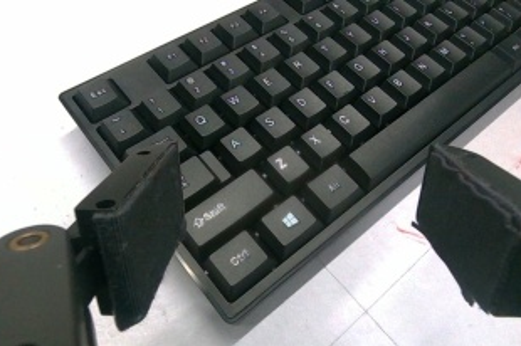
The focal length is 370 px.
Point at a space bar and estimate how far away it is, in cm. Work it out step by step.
Location: (385, 153)
Edge pixels: (417, 104), (440, 133)
Span in the image = sqrt((440 - 417)^2 + (133 - 104)^2) = 37 px
Actual span ≈ 1.7 cm
Distance from the camera = focal length * actual span / span in the image = 370 * 1.7 / 37 = 17.0 cm
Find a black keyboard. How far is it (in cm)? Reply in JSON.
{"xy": [305, 96], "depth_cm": 16.6}
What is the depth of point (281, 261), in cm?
13.6
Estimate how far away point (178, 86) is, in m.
0.165
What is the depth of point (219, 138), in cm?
15.7
